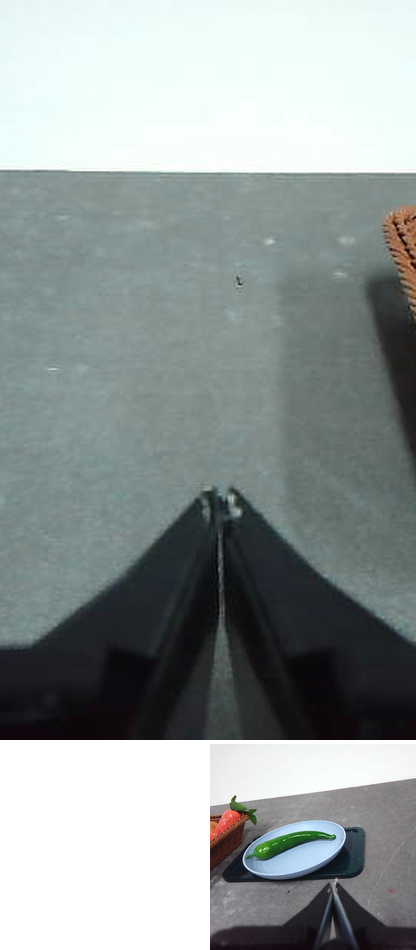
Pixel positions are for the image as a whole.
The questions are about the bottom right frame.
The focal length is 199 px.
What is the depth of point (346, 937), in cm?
8.6
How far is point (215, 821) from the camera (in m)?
0.50
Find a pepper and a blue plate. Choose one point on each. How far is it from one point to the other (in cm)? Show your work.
Pepper: at (292, 843), depth ≈ 40.9 cm
Blue plate: at (298, 860), depth ≈ 37.6 cm
Difference in the image plane ≈ 3.9 cm
Depth difference = 40.9 - 37.6 = 3.3 cm
Total distance = √(difference in the image plane² + depth difference²) = √(3.9² + 3.3²) = 5.1 cm
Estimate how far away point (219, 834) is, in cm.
40.3
